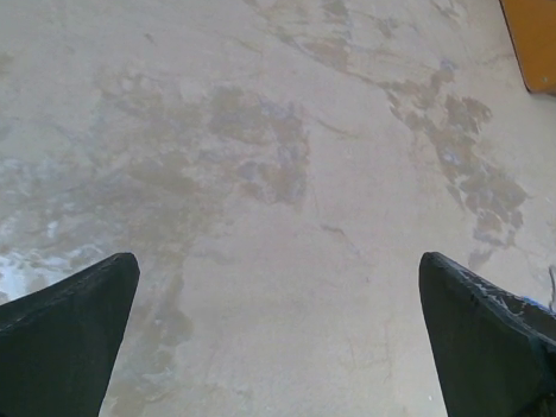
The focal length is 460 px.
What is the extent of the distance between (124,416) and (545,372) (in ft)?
0.692

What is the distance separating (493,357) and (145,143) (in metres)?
0.235

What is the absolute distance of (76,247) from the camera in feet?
0.809

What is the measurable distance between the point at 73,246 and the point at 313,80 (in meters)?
0.208

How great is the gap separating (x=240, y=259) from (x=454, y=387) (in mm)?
181

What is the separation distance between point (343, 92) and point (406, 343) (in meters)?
0.193

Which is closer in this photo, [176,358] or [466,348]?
[466,348]

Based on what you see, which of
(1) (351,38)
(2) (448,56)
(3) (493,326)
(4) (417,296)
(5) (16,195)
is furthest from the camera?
(2) (448,56)

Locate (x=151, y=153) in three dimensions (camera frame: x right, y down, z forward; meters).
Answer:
(-0.075, -0.033, 0.279)

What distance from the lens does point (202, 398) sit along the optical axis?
248 mm

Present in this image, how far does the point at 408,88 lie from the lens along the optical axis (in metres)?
0.394

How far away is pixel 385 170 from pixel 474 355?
26.1 centimetres

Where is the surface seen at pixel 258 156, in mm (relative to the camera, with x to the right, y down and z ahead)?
(-13, -35, 309)

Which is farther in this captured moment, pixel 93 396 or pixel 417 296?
pixel 417 296

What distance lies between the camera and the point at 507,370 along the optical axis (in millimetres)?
85

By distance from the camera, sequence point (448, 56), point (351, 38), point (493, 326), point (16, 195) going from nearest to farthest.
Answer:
point (493, 326), point (16, 195), point (351, 38), point (448, 56)

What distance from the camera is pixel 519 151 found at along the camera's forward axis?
1.418 feet

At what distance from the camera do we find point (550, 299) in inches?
15.05

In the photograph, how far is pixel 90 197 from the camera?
0.845 ft

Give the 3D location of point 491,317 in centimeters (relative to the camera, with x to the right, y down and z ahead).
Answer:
(4.4, 2.3, 9.5)

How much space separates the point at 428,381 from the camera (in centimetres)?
30.8

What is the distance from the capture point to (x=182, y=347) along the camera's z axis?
0.252 meters

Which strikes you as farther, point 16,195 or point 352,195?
point 352,195
